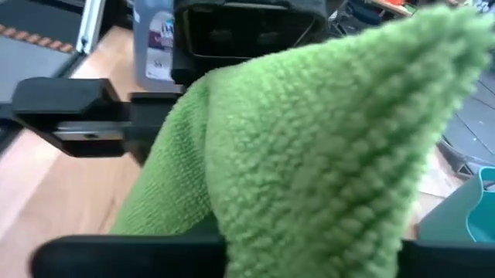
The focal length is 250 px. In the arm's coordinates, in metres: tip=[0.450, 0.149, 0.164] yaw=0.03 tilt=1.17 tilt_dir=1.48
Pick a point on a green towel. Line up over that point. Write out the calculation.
Green towel: at (302, 131)
Going straight down, the gripper lands: below the picture
Error right in the picture ≈ -0.012 m
Error up in the picture ≈ -0.024 m, after correcting for the viewing angle (in raw pixels, the point is above the landing spot)
Picture right, in the arm's axes = (cos(yaw), sin(yaw)) = (cos(0.03), sin(0.03)) = (1.000, 0.030)
Picture up, in the arm's axes = (-sin(yaw), cos(yaw)) = (-0.030, 1.000)
Move = error right × picture right + error up × picture up = -0.012 × (1.000, 0.030) + (-0.024) × (-0.030, 1.000) = (-0.011, -0.024) m
Target = tip + move = (0.450, 0.149) + (-0.011, -0.024) = (0.439, 0.125) m
Length of the move = √((-0.011)² + (-0.024)²) = 0.026 m
Lined up already (within 0.02 m)? 0.026 ≥ 0.02, so no
